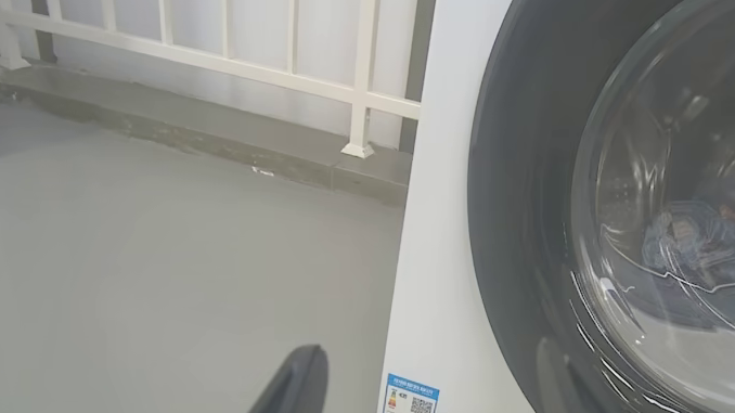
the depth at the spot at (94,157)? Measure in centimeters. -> Looks like 143.0 centimeters.
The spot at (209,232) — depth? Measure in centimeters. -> The spot at (209,232) sits about 113.3 centimeters away.
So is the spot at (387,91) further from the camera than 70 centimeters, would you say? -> Yes.
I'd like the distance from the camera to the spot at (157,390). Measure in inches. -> Estimated at 28.8 inches.
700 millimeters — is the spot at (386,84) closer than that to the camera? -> No.
